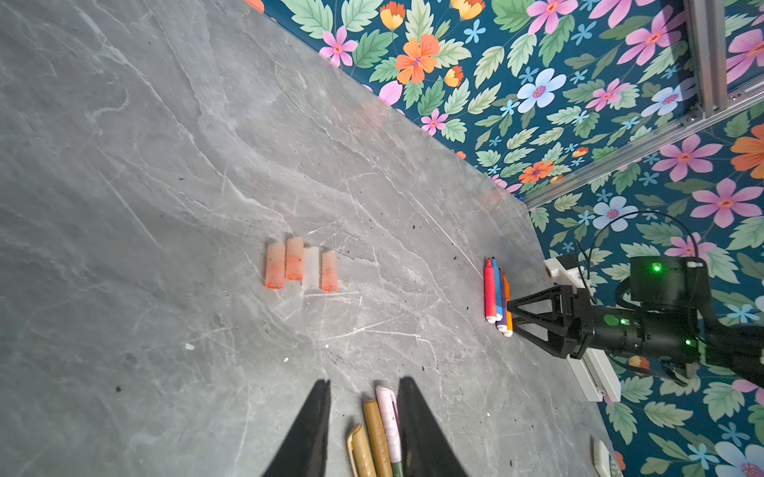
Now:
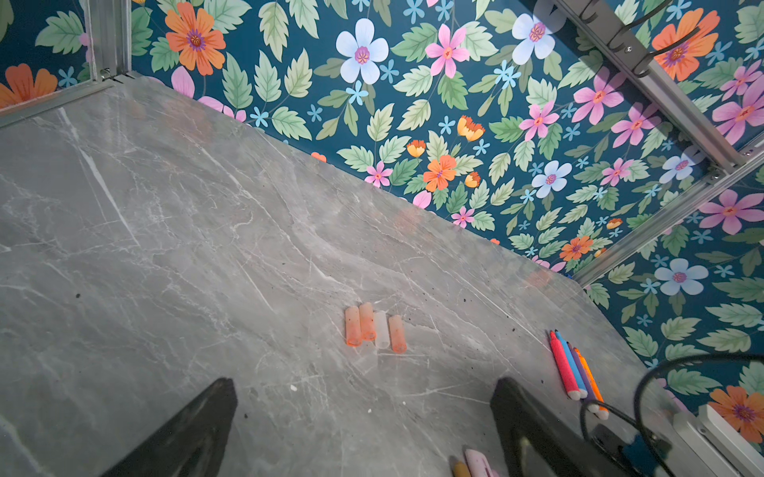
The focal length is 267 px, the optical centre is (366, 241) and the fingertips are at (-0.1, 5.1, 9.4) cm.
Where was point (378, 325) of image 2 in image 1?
[307, 264]
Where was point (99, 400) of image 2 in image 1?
out of view
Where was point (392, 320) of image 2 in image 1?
[325, 256]
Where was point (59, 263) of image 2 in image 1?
out of view
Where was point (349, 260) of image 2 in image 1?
[281, 176]
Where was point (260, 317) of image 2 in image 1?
[140, 259]
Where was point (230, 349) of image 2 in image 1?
[91, 307]
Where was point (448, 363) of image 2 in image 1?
[382, 298]
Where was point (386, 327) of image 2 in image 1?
[318, 265]
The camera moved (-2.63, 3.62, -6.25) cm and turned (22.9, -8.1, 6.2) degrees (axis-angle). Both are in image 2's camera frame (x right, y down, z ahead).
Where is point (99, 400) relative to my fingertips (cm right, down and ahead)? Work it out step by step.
Match in image 1: out of view, so can't triangulate
Depth by eye ≈ 16.0 cm
Right of the camera ≈ -16.1 cm
Down from the camera ≈ 8.9 cm
From the fingertips = (right, down, depth) − fingertips = (-16.1, 8.9, 16.0) − (-0.1, 5.1, 9.4) = (-16.0, 3.8, 6.6) cm
Would the fingertips close on that exact spot? no
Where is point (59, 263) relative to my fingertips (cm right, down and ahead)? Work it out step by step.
Match in image 1: out of view, so can't triangulate
Depth by eye ≈ 19.7 cm
Right of the camera = (x − centre x) × depth / focal length = (59 − 366) × 19.7 / 267 = -22.7 cm
Down from the camera = (y − centre y) × depth / focal length = (263 − 241) × 19.7 / 267 = 1.6 cm
From the fingertips = (right, down, depth) − fingertips = (-22.7, 1.6, 19.7) − (-0.1, 5.1, 9.4) = (-22.6, -3.5, 10.3) cm
Would the fingertips close on that exact spot? no
